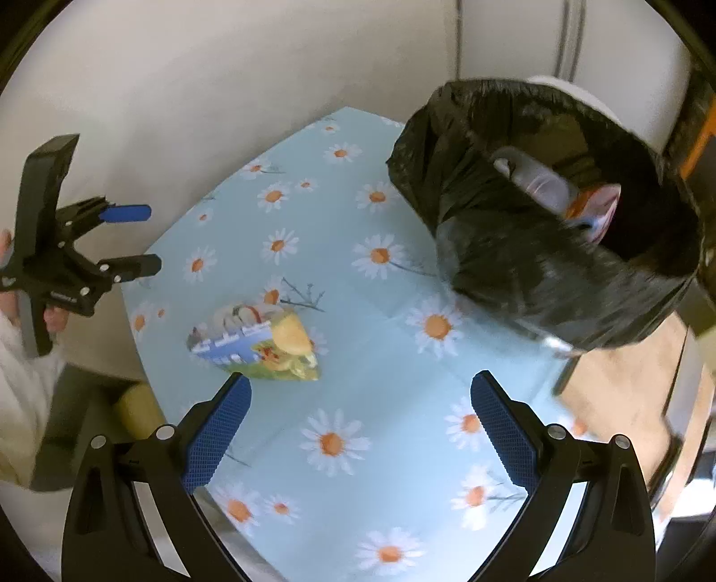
(1) From this vantage point, how far off is the wrapper at pixel (257,342), in centimetres?
Solution: 21.4cm
(2) Measure the spot at pixel (133,231) to the wrapper at pixel (257,342), straight line. I need it in centimetres.
Solution: 41.1cm
(3) What's the camera depth reading for the spot at pixel (522,94), in centimetres?
Solution: 18.3cm
(4) Distance between the spot at pixel (522,94) and the spot at pixel (257,181) please
I need it in centimetres.
Solution: 41.3cm
(5) Depth-wise, the spot at pixel (257,181) or the spot at pixel (393,228): which comes first?
Solution: the spot at pixel (393,228)
(6) The spot at pixel (133,231) is how far from the camera, in centimetres?
Solution: 38.0cm
(7) Please report the distance between the lens and the spot at pixel (480,485). I need it in centimetres.
Solution: 19.5cm
(8) What's the depth of the spot at pixel (376,483) in this frame, in centimetres?
Solution: 21.2cm
